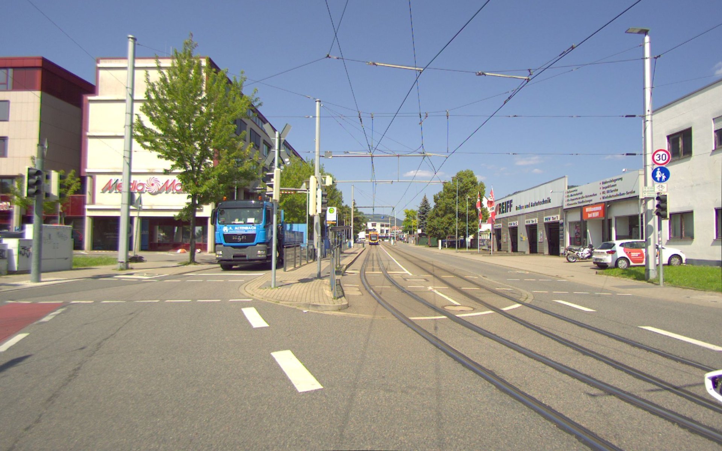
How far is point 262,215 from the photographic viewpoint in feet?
53.3

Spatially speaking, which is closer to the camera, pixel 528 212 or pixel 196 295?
pixel 196 295

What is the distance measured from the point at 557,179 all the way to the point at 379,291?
28.6 metres

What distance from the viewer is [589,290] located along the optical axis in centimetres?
1141

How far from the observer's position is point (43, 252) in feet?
43.3

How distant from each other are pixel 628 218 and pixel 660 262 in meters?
16.9

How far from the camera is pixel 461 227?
57.5 meters

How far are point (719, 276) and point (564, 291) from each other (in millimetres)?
6061

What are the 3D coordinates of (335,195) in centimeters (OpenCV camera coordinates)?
(-415, -456, 5400)

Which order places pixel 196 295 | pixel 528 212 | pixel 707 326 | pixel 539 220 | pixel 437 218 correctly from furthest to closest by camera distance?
pixel 437 218, pixel 528 212, pixel 539 220, pixel 196 295, pixel 707 326

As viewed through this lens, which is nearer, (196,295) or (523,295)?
(196,295)

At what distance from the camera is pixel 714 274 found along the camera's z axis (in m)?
13.1

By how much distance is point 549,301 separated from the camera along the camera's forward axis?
29.6ft

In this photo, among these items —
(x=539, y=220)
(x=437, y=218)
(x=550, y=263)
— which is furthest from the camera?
(x=437, y=218)

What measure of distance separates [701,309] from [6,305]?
15.0 metres

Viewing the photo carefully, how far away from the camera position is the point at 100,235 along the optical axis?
41564mm

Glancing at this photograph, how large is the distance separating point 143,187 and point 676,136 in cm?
4311

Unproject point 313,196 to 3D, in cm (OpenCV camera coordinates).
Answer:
(-189, -114, 1392)

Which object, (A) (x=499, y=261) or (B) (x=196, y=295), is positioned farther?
(A) (x=499, y=261)

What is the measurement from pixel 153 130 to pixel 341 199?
45.3 metres

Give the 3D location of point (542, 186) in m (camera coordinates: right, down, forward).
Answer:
(17.28, -3.91, 35.70)

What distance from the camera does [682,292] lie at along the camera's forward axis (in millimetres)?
11212

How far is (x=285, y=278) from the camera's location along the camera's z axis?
12.3m
